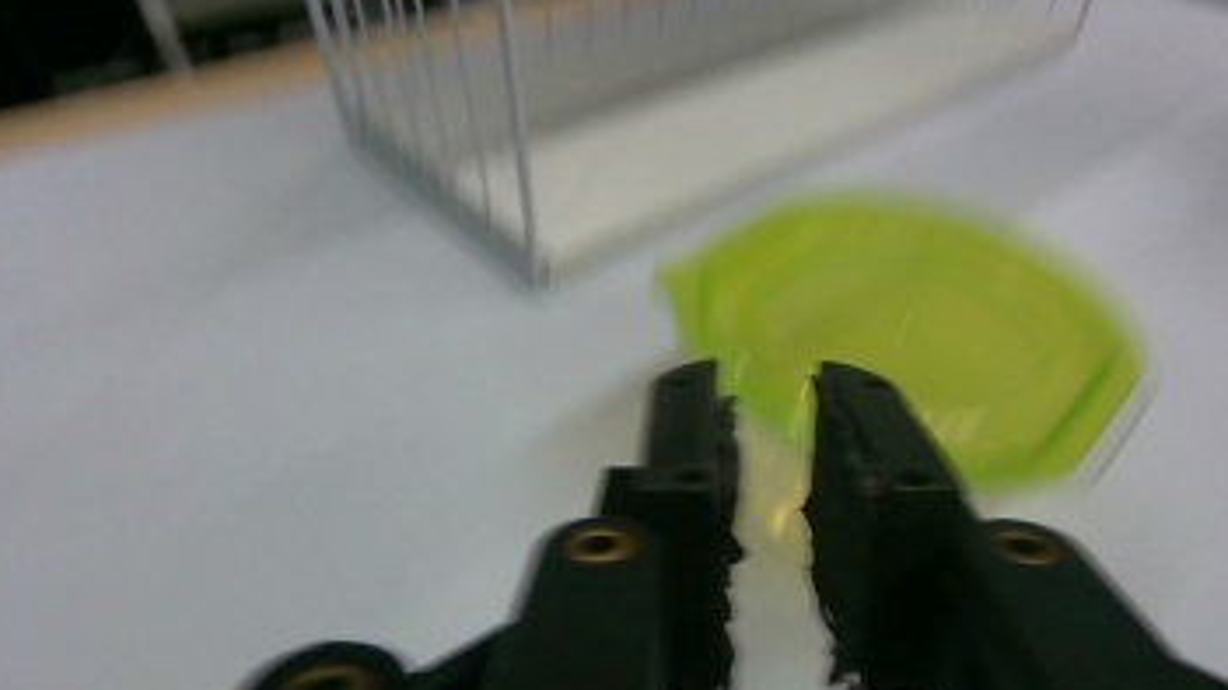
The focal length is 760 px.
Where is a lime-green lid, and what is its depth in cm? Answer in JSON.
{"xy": [900, 288], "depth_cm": 19.3}
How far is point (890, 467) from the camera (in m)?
0.080
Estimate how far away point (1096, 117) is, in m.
0.398
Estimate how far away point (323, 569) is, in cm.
19.5
